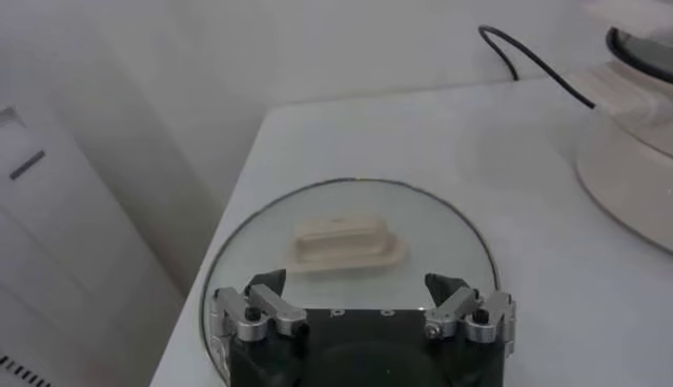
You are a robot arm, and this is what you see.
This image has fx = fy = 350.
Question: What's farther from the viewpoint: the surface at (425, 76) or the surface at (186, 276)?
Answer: surface at (186, 276)

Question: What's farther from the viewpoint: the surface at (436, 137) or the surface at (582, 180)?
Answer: surface at (436, 137)

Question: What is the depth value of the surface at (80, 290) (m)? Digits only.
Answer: 0.541

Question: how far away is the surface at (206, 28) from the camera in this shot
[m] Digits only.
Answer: 0.578

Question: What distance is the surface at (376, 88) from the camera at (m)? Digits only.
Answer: 0.640

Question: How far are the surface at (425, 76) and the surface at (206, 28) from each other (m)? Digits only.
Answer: 0.388

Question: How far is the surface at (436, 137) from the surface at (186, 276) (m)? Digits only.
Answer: 0.841

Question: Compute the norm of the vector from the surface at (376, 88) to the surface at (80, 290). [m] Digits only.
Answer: 0.600

